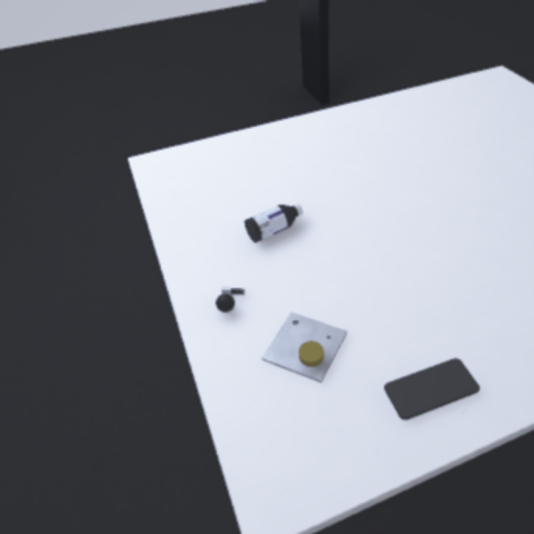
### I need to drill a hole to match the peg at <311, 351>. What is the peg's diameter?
47 millimetres

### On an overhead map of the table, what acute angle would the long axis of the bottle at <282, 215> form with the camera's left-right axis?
31 degrees

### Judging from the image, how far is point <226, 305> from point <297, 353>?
178 millimetres

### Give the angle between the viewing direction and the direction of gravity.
46 degrees

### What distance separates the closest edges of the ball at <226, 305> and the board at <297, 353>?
109 millimetres

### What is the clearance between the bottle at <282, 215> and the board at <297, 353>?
219 millimetres

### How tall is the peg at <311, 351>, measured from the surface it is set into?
18 millimetres

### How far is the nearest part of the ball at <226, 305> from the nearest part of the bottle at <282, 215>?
173 millimetres

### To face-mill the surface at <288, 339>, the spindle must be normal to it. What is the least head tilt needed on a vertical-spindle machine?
0 degrees

